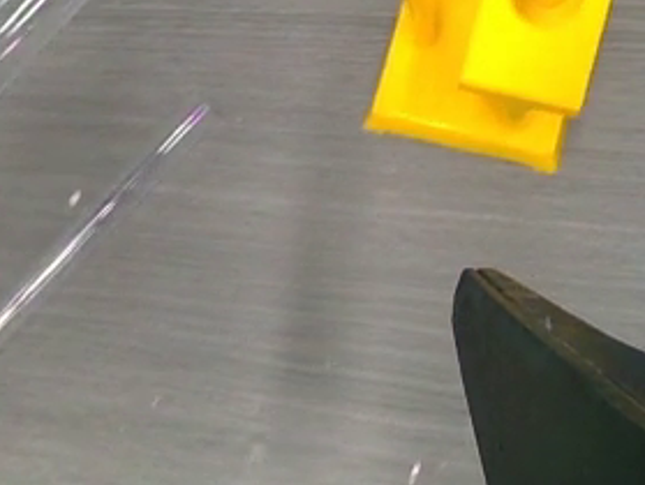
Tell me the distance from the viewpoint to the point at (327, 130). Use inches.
The point at (327, 130) sits about 15.2 in away.

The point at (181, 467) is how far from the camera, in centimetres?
About 38.3 cm from the camera.

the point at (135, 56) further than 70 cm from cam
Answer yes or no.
no

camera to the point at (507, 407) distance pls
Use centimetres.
12.7 cm.

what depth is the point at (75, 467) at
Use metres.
About 0.388 m from the camera.

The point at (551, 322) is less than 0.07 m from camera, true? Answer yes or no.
no

